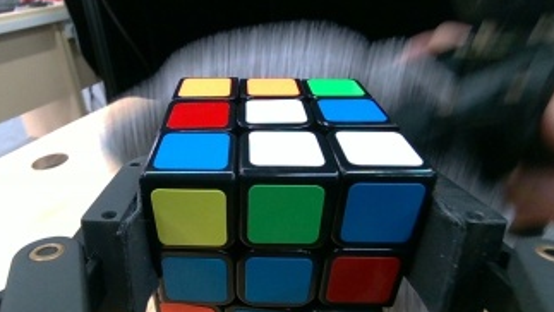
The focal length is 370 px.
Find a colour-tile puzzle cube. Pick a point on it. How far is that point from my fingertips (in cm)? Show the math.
Where the fingertips would meet: pixel (267, 181), depth ≈ 11.2 cm
Colour-tile puzzle cube: pixel (287, 182), depth ≈ 7.5 cm
Forward = object depth - fingertip depth = 7.5 - 11.2 = -3.7 cm
Right of the fingertips ≈ 0.1 cm
Down from the fingertips ≈ 0.0 cm
Straight-line distance = √(forward² + right² + down²) = √((-3.7)² + 0.1² + 0.0²) = 3.7 cm
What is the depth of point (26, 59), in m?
1.641
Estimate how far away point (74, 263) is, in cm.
6.7
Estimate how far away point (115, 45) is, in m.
1.504
